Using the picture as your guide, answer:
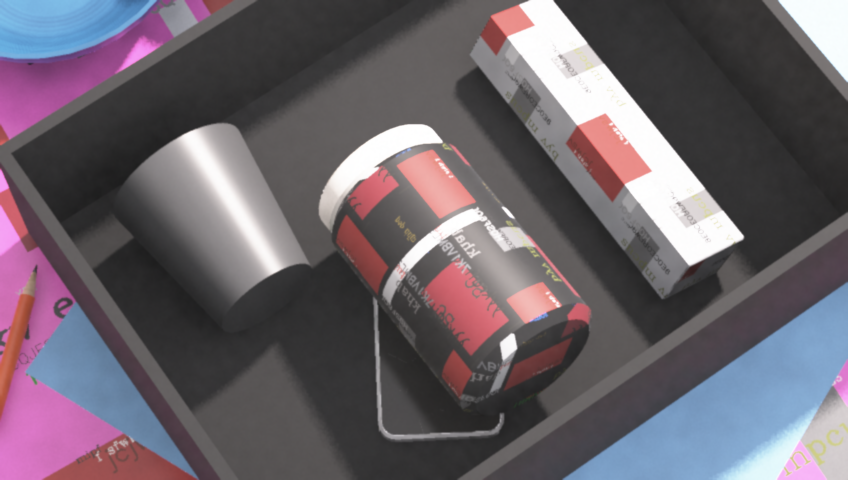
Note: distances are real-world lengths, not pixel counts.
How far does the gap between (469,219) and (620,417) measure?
13.6 cm

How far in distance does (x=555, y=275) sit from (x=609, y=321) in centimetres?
9.7

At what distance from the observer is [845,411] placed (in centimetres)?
134.1

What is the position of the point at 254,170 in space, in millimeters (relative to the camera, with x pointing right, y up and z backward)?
(-95, 39, -1327)

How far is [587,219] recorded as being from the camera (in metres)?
1.38

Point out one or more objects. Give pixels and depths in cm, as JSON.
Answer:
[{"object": "jar", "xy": [454, 270], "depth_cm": 125.9}]

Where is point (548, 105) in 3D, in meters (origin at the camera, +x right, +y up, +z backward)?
(0.071, 0.077, -1.360)

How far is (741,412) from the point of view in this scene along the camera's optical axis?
134.1 centimetres

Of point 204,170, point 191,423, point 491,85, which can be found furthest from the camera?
point 491,85

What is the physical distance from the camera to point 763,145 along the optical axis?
1397mm

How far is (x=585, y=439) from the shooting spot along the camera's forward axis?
1278mm

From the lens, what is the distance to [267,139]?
140.0 centimetres

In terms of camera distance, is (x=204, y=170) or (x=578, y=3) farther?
(x=578, y=3)

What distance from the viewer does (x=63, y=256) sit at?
1.26m

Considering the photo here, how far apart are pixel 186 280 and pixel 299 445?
4.47 inches

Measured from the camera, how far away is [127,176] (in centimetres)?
138.6

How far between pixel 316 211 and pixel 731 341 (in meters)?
0.26

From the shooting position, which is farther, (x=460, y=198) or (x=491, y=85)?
(x=491, y=85)
